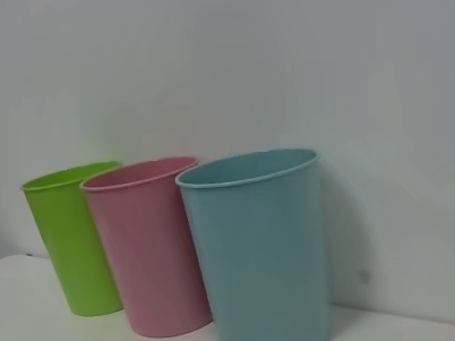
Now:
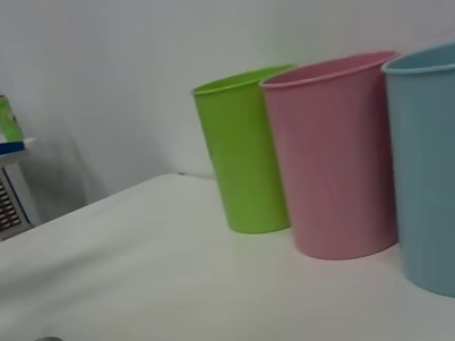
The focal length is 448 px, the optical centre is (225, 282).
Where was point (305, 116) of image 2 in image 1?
[120, 215]
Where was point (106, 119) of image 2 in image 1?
out of view
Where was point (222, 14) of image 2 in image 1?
[54, 112]
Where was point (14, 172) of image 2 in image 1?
out of view
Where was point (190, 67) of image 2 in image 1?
[28, 156]
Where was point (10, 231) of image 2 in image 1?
out of view
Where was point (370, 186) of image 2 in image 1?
[185, 272]
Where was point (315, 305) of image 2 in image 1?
out of view
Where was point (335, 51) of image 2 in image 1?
[154, 153]
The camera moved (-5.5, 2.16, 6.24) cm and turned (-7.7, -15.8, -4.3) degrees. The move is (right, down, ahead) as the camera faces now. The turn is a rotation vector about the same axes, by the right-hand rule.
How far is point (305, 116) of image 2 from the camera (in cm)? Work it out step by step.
In image 1: (120, 215)
Lens distortion: small
Corrected for the turn = (120, 215) rotated by (7.7, 15.8, 4.3) degrees = (252, 151)
Disparity in x = 252 − 305 = -53 px
Pixels from centre = 252 − 225 = 27 px
Depth = (focal length × move right − pixels from centre × move ahead) / disparity = (448 × (-5.5) − 27 × 6.24) / (-53) = (-2464 − 168.48) / (-53) = -2632.48 / (-53) = 49.7 cm
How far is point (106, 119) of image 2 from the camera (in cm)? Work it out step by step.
In image 1: out of view, so can't triangulate
Depth ≈ 135.6 cm
